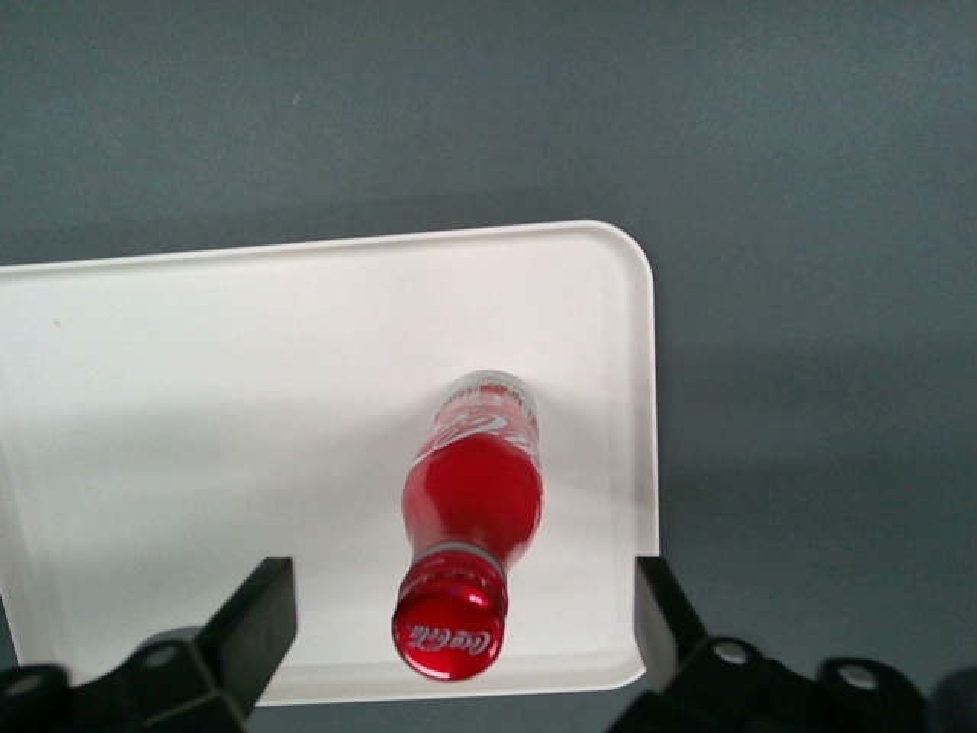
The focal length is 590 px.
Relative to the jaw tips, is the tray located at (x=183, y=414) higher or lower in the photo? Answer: higher
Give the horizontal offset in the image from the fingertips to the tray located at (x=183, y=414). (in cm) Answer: 16.2 cm to the left
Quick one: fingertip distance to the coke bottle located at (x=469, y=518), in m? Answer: 0.025 m
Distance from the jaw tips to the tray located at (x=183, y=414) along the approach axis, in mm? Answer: 167 mm
